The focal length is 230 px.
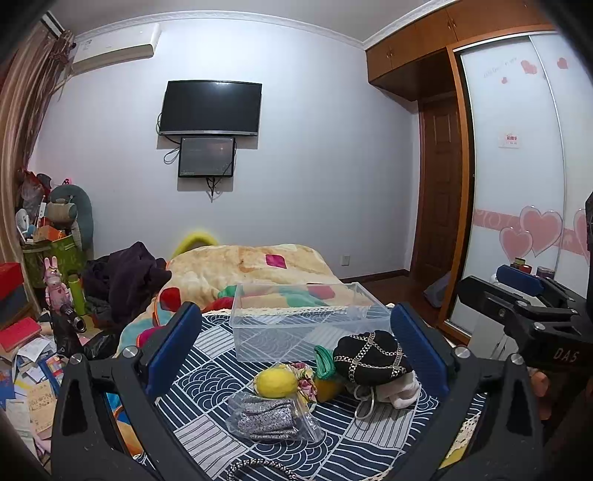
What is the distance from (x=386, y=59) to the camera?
1.505 m

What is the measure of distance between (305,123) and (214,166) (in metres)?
0.811

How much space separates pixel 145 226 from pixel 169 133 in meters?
0.692

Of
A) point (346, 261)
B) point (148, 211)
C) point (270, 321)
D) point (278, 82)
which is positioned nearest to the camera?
point (270, 321)

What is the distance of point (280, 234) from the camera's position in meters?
1.819

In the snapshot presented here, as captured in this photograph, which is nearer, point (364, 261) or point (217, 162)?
point (217, 162)

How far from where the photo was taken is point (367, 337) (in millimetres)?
268

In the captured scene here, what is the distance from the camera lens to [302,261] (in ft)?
3.338

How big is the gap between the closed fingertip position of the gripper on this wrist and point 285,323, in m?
0.336

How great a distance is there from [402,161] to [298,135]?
1.194 metres

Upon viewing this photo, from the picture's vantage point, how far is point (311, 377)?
25.2cm

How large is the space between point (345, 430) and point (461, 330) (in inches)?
56.10

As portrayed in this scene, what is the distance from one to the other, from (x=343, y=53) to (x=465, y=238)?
1.985 m

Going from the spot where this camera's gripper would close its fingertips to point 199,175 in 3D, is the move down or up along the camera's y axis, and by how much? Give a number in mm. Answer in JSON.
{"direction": "up", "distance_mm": 478}

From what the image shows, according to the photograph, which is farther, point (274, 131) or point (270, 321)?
point (274, 131)

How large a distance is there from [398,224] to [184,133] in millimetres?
2185

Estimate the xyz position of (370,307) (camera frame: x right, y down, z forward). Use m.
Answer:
(0.139, 0.128, 0.403)

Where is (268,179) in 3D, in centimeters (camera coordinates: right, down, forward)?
(-21.8, -45.7, 168.9)

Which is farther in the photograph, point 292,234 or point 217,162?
point 292,234

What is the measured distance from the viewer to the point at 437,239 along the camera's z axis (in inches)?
78.52

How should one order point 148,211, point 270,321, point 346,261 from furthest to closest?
point 346,261 → point 148,211 → point 270,321

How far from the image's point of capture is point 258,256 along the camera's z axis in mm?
948

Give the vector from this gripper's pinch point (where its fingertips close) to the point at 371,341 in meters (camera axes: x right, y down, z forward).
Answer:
(0.096, 0.096, 0.132)

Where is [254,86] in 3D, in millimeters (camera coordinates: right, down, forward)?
(-318, -1155, 1412)

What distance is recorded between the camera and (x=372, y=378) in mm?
201

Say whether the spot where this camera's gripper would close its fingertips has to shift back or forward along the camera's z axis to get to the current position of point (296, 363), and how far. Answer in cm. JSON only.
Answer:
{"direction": "forward", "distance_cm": 14.9}

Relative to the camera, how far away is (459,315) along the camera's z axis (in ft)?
3.883
